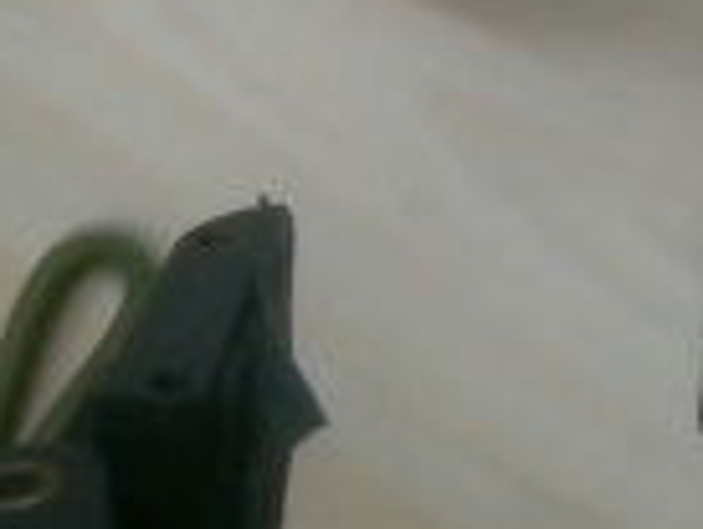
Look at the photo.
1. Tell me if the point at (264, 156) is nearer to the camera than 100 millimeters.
no
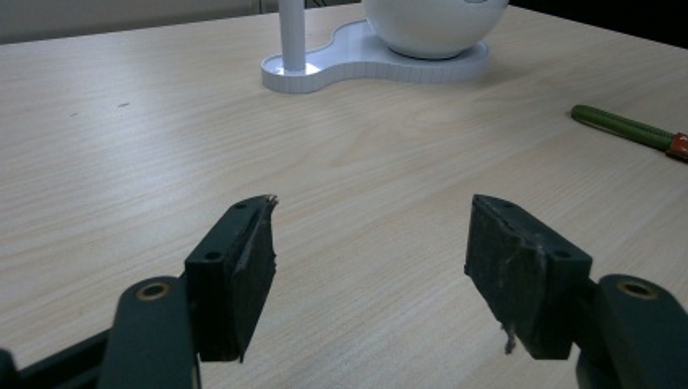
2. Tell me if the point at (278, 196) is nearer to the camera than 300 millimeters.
yes
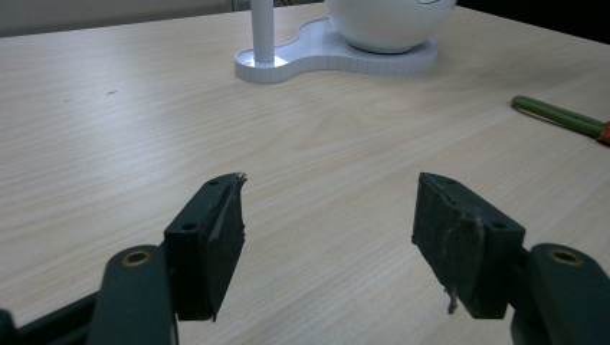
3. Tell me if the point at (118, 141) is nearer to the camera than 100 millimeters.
no
